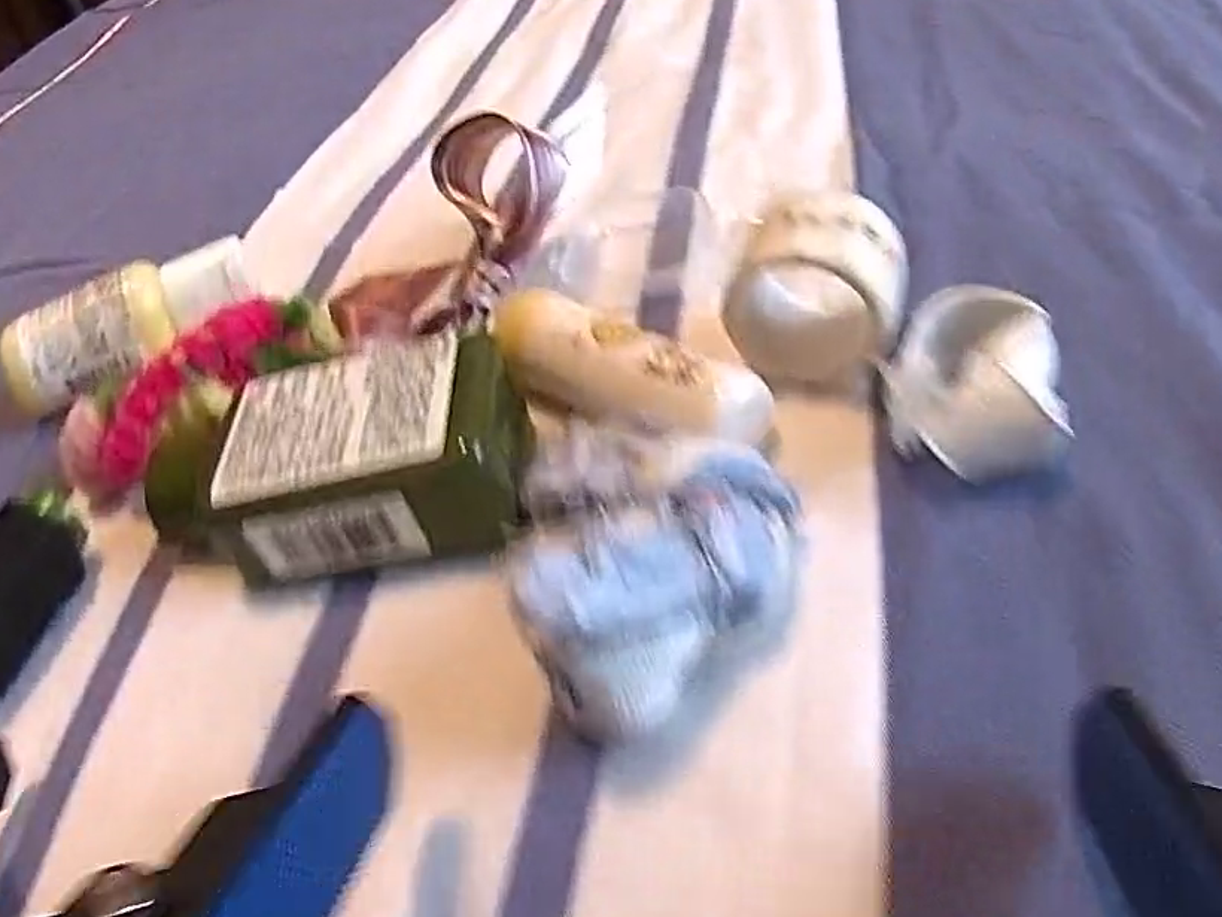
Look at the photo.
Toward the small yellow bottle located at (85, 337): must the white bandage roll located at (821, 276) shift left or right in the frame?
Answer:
Left
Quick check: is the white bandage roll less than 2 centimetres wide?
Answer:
Nope
